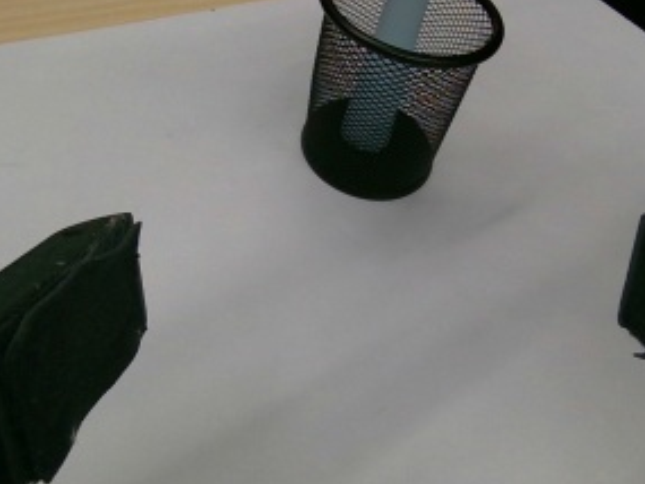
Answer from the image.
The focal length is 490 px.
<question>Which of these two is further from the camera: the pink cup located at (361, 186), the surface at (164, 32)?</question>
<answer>Not visible.</answer>
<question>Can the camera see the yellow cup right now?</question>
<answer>No.</answer>
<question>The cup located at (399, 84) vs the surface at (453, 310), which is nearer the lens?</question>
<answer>cup located at (399, 84)</answer>
